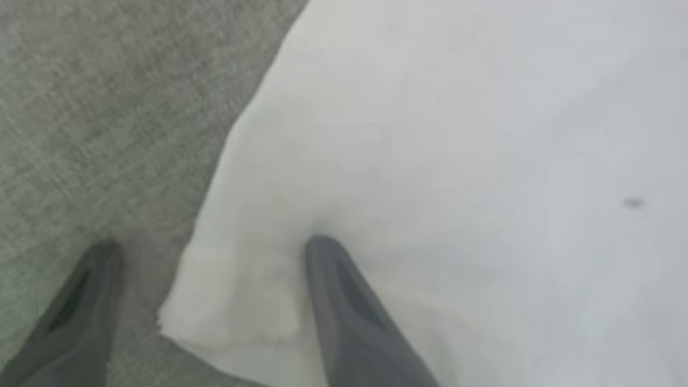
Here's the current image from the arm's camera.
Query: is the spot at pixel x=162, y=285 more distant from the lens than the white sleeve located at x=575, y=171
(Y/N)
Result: N
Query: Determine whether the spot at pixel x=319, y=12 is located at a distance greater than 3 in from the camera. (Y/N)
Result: Y
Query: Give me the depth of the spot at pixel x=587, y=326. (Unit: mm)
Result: I'd say 123 mm.
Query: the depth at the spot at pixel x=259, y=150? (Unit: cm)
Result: The depth is 9.1 cm.
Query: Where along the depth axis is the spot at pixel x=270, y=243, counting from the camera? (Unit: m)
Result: Maybe 0.094 m.
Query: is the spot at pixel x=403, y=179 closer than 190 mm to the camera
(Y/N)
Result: Y
